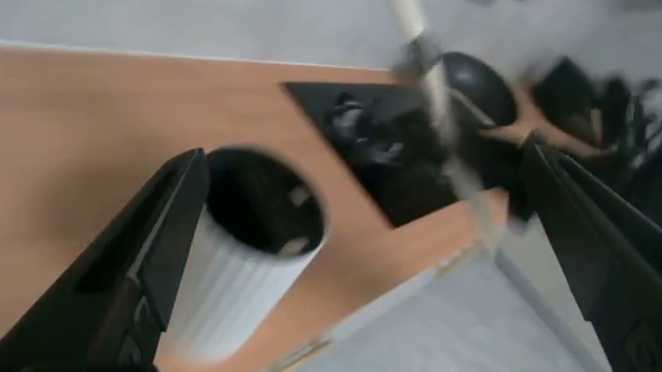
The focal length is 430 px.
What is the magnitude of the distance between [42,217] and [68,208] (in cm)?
2.9

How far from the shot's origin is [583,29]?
74.41 inches

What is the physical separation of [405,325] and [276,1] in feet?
4.465

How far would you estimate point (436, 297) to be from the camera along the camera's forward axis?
76.34 inches

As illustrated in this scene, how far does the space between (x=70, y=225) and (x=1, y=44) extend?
0.336 m

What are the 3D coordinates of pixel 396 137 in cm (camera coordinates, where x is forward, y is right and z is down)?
(106.6, 16.4, -12.3)

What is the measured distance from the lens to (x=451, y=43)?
1.389 metres

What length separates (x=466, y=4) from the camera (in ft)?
4.081

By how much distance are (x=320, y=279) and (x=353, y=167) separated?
0.310 metres

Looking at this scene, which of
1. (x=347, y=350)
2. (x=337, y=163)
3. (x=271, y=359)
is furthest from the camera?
(x=347, y=350)

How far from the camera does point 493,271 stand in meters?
2.306

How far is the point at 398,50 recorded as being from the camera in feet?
4.257

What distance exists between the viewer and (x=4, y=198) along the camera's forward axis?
0.467m

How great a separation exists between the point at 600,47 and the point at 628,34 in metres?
0.118

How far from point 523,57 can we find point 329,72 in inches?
43.81

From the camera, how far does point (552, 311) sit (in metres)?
2.067

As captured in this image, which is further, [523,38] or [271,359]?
[523,38]

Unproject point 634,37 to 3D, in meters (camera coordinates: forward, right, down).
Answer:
(1.850, 1.356, -0.666)

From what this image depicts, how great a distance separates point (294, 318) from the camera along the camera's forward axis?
0.563 m

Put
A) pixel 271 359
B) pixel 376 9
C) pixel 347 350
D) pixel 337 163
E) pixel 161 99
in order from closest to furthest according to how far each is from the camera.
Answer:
pixel 271 359
pixel 161 99
pixel 337 163
pixel 376 9
pixel 347 350

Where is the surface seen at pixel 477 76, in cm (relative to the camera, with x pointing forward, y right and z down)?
(125.8, 44.0, -33.0)

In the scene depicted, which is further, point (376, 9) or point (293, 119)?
point (376, 9)

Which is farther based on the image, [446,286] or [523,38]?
[446,286]
